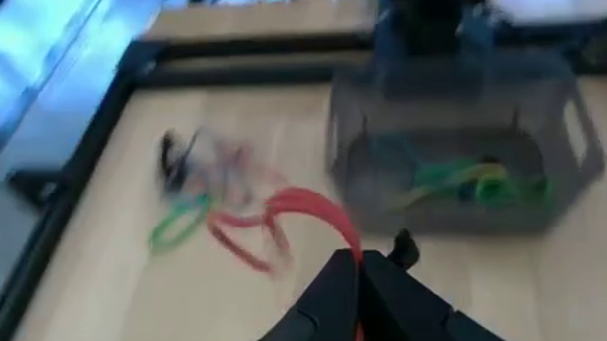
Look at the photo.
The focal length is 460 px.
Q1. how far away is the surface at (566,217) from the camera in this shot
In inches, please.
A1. I'd estimate 14.8 in.

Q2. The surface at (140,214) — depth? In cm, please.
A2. It's about 44.5 cm away.

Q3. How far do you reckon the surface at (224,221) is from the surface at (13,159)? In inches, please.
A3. Roughly 71.8 in.

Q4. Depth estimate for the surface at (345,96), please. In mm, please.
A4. Roughly 418 mm.

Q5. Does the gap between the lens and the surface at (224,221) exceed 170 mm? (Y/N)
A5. Y

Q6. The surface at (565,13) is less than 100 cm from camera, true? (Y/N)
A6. Y

